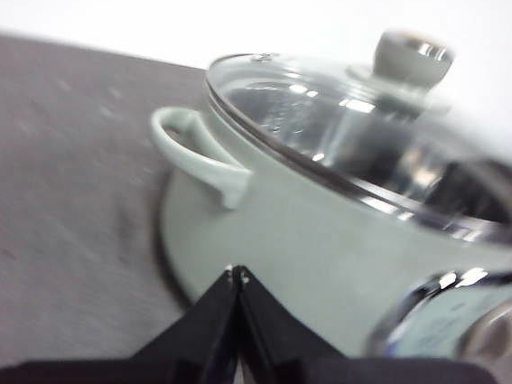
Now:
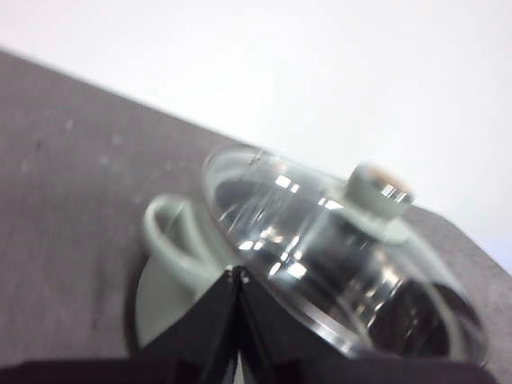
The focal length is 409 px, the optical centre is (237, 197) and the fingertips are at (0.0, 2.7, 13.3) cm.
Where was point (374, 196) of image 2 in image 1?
[410, 57]
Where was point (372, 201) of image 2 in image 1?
[408, 64]
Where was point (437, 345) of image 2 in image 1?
[496, 222]
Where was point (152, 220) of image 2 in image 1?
[159, 125]
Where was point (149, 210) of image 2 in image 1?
[155, 117]
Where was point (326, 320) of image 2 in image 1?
[381, 191]
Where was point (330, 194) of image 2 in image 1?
[356, 75]
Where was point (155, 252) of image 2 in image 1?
[171, 157]
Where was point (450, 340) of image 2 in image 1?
[510, 214]
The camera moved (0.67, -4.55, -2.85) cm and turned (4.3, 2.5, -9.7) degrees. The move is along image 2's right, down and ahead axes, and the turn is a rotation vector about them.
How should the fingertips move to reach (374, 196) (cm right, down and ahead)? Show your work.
In image 1: (410, 57)
Lens distortion: small
Without the rotation = (410, 57) rotated by (-4.3, -2.5, 9.7) degrees = (404, 121)
Disparity in y = 121 − 196 = -75 px
Pixels from centre = 121 − 197 = -76 px
Depth = (focal length × move down − pixels from centre × move ahead) ÷ disparity = (409 × (-4.55) − (-76) × (-2.85)) ÷ (-75) = (-1860.95 − 216.6) ÷ (-75) = -2077.55 ÷ (-75) = 27.7 cm
Right of the camera = (x − centre x) × depth ÷ focal length = (374 − 237) × 27.7 ÷ 409 = 9.3 cm
Down from the camera = (y − centre y) × depth ÷ focal length = (196 − 197) × 27.7 ÷ 409 = -0.1 cm
From the fingertips = (right, down, depth) − fingertips = (9.3, -0.1, 27.7) − (0.0, 2.7, 13.3) = (9.3, -2.8, 14.4) cm
Is that point where the fingertips would close? no
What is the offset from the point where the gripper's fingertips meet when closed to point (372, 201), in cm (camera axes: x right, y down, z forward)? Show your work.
In image 1: (408, 64)
Lens distortion: small
Without the rotation = (408, 64) rotated by (-4.3, -2.5, 9.7) degrees = (401, 127)
Disparity in y = 127 − 201 = -74 px
Pixels from centre = 127 − 197 = -70 px
Depth = (focal length × move down − pixels from centre × move ahead) ÷ disparity = (409 × (-4.55) − (-70) × (-2.85)) ÷ (-74) = (-1860.95 − 199.5) ÷ (-74) = -2060.45 ÷ (-74) = 27.8 cm
Right of the camera = (x − centre x) × depth ÷ focal length = (372 − 237) × 27.8 ÷ 409 = 9.2 cm
Down from the camera = (y − centre y) × depth ÷ focal length = (201 − 197) × 27.8 ÷ 409 = 0.3 cm
From the fingertips = (right, down, depth) − fingertips = (9.2, 0.3, 27.8) − (0.0, 2.7, 13.3) = (9.2, -2.4, 14.5) cm
Is that point where the fingertips would close? no
